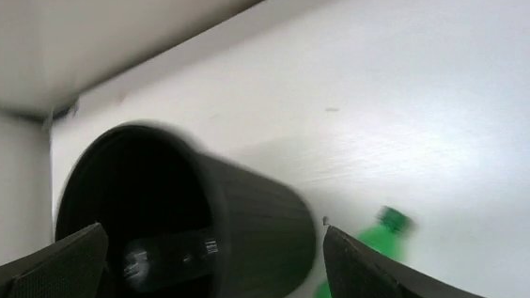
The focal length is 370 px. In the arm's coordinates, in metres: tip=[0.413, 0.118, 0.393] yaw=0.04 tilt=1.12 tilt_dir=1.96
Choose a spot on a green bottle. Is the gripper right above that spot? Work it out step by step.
Green bottle: at (382, 237)
Where the gripper would land: (392, 236)
Gap right in the picture ~ -0.009 m
Gap up in the picture ~ -0.002 m
Picture right, in the arm's axes = (cos(yaw), sin(yaw)) = (cos(0.04), sin(0.04)) = (0.999, 0.040)
Picture up, in the arm's axes = (-sin(yaw), cos(yaw)) = (-0.040, 0.999)
Move = gap right * picture right + gap up * picture up = -0.009 * (0.999, 0.040) + (-0.002) * (-0.040, 0.999) = (-0.009, -0.002) m
New position = tip + move = (0.413, 0.118) + (-0.009, -0.002) = (0.404, 0.116) m
Length of the move = sqrt((-0.009)**2 + (-0.002)**2) = 0.009 m
Lined up (within 0.02 m)? 0.009 < 0.02, so yes
